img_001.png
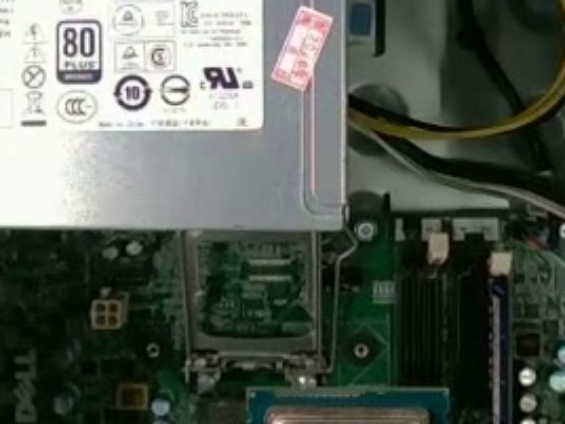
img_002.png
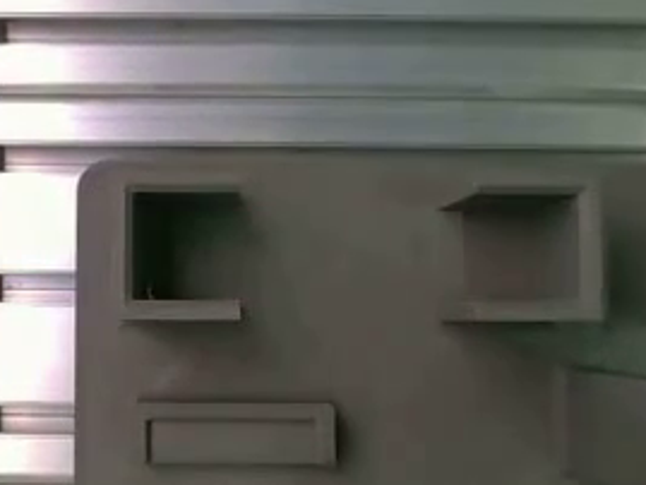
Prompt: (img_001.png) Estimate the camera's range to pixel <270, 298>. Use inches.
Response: 12.0 in.

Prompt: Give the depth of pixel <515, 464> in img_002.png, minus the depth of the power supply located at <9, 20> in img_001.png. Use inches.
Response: 5.2 in.

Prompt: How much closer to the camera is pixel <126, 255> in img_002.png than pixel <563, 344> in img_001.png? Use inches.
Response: 2.1 in.

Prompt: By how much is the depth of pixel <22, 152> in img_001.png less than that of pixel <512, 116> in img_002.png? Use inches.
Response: 5.7 in.

